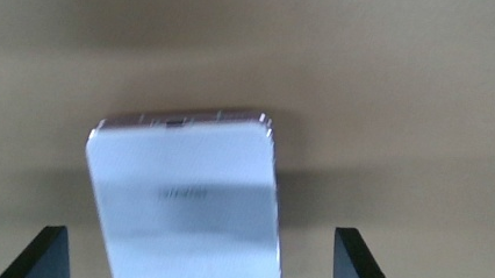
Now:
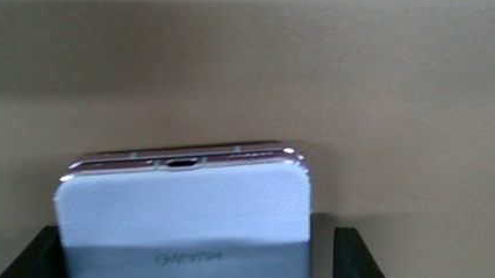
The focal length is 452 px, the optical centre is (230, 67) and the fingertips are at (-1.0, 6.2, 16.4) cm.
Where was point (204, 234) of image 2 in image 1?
[193, 176]
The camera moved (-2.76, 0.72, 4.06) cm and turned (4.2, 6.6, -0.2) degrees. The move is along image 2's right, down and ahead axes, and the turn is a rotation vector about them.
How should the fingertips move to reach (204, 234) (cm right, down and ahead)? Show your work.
Same point in image 1: (193, 176)
Lens distortion: small
With the camera's turn undone = (193, 176) rotated by (-4.2, -6.6, 0.2) degrees = (138, 214)
Shift in x = 138 - 204 = -66 px
Pixels from centre = 138 - 230 = -92 px
Depth = (focal length * move right - pixels from centre * move ahead) / shift = (452 * (-2.76) - (-92) * 4.06) / (-66) = (-1247.52 - (-373.52)) / (-66) = -874 / (-66) = 13.2 cm
Right of the camera = (x - centre x) * depth / focal length = (204 - 230) * 13.2 / 452 = -0.8 cm
Down from the camera = (y - centre y) * depth / focal length = (234 - 67) * 13.2 / 452 = 4.9 cm
Offset = (right, down, depth) - fingertips = (-0.8, 4.9, 13.2) - (-1.0, 6.2, 16.4) = (0.2, -1.3, -3.2) cm
Between the fingers? maybe
